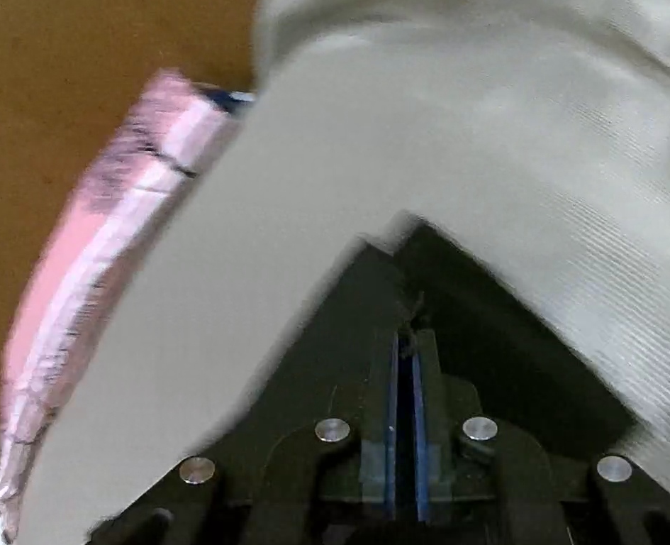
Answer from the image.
In this image, the spot at pixel (106, 240) is behind the spot at pixel (605, 240) by roughly 28.6 cm.
The camera's distance to the spot at pixel (115, 415) comes out to 46.9 cm.
The distance from the camera to the spot at pixel (632, 172) is 25.4 cm.
When the spot at pixel (159, 245) and the spot at pixel (244, 226) are compared by distance to the camera, the closer is the spot at pixel (244, 226).
The 3D distance between the spot at pixel (115, 415) and the spot at pixel (106, 240) comes to 21.2 cm.
Measured from the camera, the spot at pixel (350, 131) is 37.8 cm away.
The distance from the spot at pixel (244, 226) to the spot at pixel (632, 172) is 34.3 cm.
